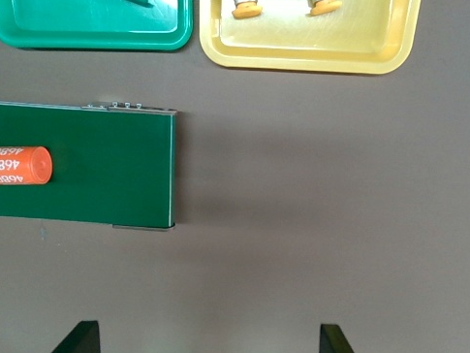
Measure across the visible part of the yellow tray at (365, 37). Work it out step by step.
Real size ≈ 26.4 cm
Edges: (201, 17), (417, 17)
Apparent size = 417 - 201 = 216 px
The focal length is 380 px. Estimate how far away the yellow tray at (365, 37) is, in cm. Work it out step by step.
Distance from the camera = focal length × real size / apparent size = 380 × 26.4 / 216 = 46.4 cm
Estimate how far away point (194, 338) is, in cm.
65.3
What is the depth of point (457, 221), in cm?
57.1
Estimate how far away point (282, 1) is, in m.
0.473
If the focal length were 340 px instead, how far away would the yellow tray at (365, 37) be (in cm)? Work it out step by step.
Distance from the camera = focal length × real size / apparent size = 340 × 26.4 / 216 = 41.6 cm
